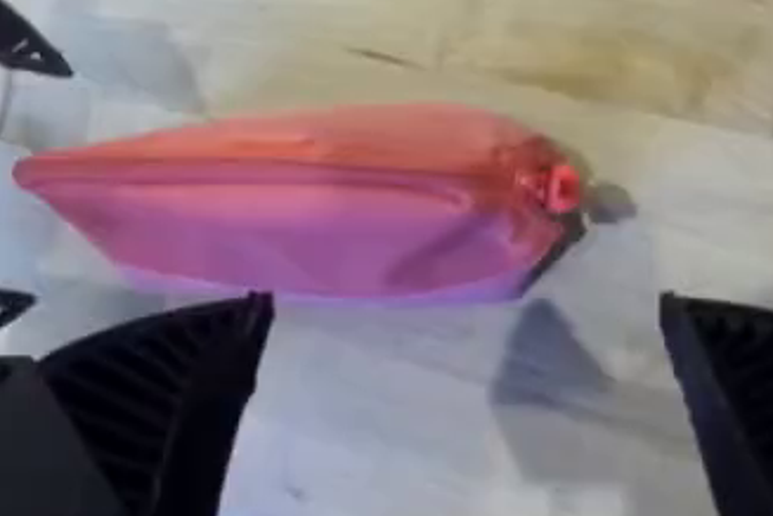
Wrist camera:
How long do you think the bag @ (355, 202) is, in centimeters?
22.6 centimeters.

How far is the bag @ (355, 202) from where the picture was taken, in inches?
12.7 inches.

